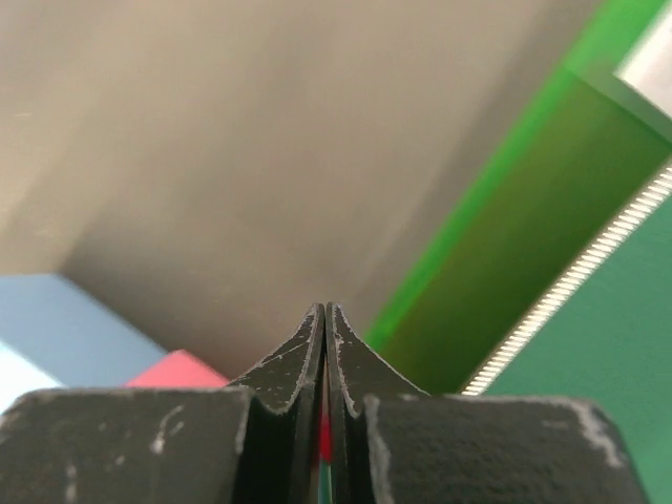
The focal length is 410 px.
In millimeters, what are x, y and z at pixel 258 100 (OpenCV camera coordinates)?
(-38, -76, 200)

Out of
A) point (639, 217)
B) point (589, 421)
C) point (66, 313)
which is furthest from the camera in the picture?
point (66, 313)

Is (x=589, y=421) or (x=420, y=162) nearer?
(x=589, y=421)

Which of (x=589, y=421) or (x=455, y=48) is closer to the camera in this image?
(x=589, y=421)

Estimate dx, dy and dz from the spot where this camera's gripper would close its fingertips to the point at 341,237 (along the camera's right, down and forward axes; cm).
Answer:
(0.7, -2.9, 5.6)

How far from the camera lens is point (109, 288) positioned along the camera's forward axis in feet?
0.663

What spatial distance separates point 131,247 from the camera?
0.201m

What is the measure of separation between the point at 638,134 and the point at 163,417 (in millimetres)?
253

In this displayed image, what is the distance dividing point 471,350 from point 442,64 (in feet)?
0.472

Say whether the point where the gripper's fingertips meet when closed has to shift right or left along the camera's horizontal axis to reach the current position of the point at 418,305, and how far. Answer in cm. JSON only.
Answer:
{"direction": "right", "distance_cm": 4.5}

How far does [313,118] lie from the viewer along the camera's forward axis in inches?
7.92

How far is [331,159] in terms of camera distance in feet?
0.664

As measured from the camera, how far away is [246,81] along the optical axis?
19.9 cm

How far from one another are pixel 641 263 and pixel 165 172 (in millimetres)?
194

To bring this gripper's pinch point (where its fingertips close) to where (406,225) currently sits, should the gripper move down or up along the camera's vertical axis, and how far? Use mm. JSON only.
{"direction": "up", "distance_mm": 35}

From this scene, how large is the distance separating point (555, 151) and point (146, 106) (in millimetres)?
204

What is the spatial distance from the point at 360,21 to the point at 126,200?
0.144 metres

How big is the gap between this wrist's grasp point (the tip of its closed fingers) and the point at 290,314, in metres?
0.060

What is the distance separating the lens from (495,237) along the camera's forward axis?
0.680ft

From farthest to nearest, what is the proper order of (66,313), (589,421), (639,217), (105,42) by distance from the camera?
(105,42)
(66,313)
(639,217)
(589,421)

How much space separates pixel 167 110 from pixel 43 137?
0.061 metres

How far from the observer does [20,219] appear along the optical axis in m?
0.199

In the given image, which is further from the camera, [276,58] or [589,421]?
[276,58]

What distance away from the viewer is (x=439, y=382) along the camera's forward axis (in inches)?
8.27

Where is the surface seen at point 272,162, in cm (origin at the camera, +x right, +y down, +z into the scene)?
(-3.1, -4.6, 20.2)

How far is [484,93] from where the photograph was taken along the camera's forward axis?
20.3 cm

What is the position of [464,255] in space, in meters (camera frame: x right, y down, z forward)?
(0.065, 0.000, 0.207)
